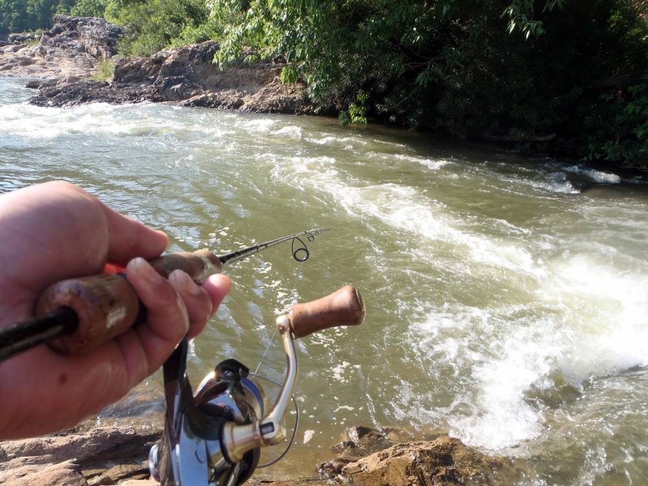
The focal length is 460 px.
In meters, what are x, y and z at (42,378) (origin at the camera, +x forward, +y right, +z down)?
(1.03, -0.63, 0.30)

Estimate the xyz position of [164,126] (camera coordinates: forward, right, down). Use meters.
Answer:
(12.14, -4.16, -3.04)

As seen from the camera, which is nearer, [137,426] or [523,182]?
[137,426]

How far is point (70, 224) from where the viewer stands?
120 centimetres

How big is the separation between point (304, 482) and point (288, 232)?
12.1 feet

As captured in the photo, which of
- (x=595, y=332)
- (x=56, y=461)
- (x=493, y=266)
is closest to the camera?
(x=56, y=461)

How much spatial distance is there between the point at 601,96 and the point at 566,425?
31.8ft

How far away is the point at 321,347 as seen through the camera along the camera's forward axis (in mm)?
3783

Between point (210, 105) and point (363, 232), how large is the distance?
12.3 meters

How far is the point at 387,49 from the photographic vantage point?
10945 mm

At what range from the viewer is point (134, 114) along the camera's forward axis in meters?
13.8

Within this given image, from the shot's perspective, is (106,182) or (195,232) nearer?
(195,232)

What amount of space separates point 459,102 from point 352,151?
328cm

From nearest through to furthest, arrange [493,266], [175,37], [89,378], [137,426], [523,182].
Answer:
[89,378] < [137,426] < [493,266] < [523,182] < [175,37]

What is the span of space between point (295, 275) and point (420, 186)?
398cm

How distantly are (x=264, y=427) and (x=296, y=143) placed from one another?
10.0 m

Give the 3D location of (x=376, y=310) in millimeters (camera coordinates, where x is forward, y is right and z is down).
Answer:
(4270, 480, 623)

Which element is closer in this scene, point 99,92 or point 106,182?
point 106,182

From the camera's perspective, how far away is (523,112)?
10.9 meters

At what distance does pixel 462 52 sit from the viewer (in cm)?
1030

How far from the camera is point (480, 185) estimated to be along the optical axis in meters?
8.36

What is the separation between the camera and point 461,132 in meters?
12.4

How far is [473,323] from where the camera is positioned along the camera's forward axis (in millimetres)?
4125
